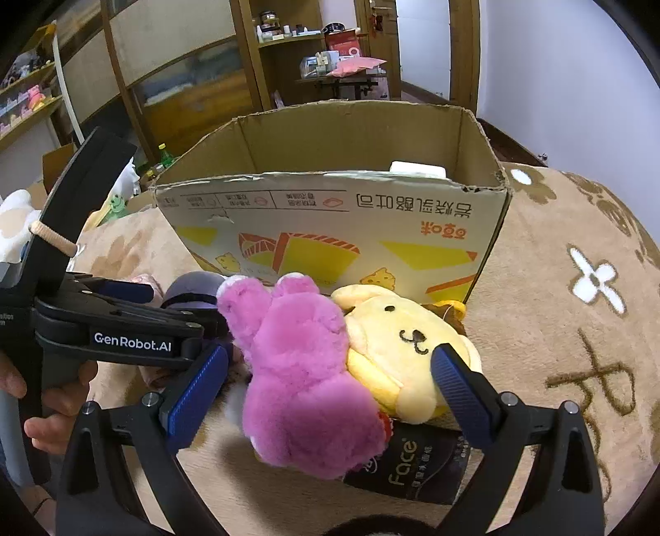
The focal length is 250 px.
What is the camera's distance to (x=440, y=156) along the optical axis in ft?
0.688

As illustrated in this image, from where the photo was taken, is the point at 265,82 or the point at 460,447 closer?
the point at 460,447

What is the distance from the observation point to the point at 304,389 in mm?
102

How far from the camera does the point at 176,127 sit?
1030 mm

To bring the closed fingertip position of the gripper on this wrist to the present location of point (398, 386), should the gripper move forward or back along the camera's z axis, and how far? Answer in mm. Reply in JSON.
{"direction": "back", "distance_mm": 23}

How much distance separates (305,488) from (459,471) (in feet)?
0.297

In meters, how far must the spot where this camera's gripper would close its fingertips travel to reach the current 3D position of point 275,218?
0.079

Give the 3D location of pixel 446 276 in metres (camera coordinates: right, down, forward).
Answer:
(0.073, 0.001, 0.146)

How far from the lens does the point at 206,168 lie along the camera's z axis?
0.217 meters

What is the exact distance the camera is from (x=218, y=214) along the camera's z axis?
15.9 cm

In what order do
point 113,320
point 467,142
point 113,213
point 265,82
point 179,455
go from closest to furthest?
point 113,320 < point 179,455 < point 467,142 < point 113,213 < point 265,82

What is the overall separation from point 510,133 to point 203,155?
76.71 inches

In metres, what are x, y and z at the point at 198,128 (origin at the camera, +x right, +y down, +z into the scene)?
(-0.699, -0.780, 1.068)

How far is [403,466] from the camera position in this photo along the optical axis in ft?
0.325

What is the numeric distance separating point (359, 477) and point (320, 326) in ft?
0.280

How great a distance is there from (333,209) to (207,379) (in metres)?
0.100

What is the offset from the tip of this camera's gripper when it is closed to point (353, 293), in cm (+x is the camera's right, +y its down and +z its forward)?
(1.3, -2.4, 2.5)

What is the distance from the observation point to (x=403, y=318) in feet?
0.418

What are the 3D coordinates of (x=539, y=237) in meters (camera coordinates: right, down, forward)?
(0.222, -0.038, 0.200)

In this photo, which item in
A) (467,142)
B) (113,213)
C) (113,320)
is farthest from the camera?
(113,213)

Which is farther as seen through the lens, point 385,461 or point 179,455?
point 179,455

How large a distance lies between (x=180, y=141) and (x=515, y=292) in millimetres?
1544

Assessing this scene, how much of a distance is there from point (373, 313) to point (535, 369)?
133 millimetres

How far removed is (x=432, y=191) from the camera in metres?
0.103

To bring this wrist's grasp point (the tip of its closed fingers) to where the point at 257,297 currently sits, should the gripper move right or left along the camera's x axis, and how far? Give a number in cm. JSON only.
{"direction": "left", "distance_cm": 3.7}

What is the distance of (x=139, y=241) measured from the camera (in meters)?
0.300

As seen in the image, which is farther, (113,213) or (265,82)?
(265,82)
